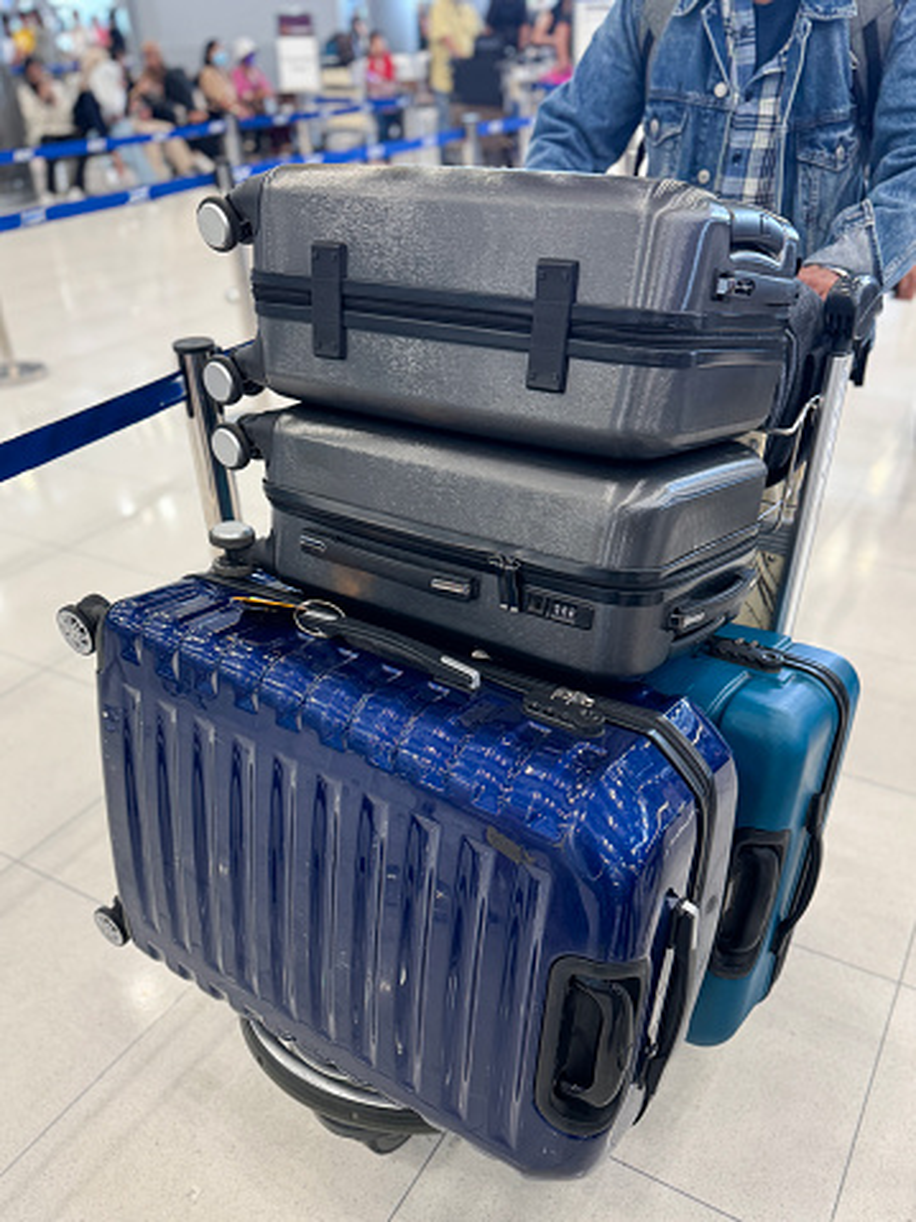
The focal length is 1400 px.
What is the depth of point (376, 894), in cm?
149.8
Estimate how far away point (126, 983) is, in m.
2.170
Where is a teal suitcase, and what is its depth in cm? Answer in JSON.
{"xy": [771, 799], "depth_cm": 155.6}
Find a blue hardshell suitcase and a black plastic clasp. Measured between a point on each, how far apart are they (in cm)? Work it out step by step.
Blue hardshell suitcase: at (417, 866), depth ≈ 145.4 cm
Black plastic clasp: at (552, 325), depth ≈ 137.5 cm
Gap in the image plane ≈ 56.0 cm
Depth gap = 145.4 - 137.5 = 7.9 cm
Straight-line distance = sqrt(gap in the image plane^2 + depth gap^2) = sqrt(56.0^2 + 7.9^2) = 56.6 cm
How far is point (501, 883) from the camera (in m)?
1.388
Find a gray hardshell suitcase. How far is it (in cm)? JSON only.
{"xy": [511, 304], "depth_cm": 140.5}
